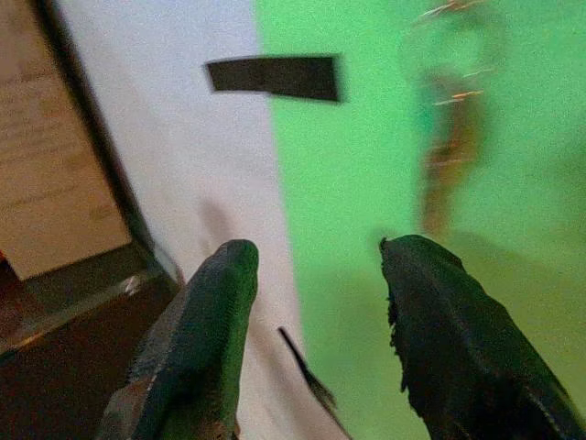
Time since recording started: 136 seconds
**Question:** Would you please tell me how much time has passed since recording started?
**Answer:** 136 seconds have passed since recording started.

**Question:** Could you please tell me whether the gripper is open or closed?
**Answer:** It is open.

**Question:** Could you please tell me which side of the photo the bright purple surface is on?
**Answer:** There is no bright purple surface; the bright one is green, and it is on the right side of the photo.

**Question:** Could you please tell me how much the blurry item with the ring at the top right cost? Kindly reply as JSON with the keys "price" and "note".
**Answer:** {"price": null, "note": "The price can't be told from the photo."}

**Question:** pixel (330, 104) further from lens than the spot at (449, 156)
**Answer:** Yes

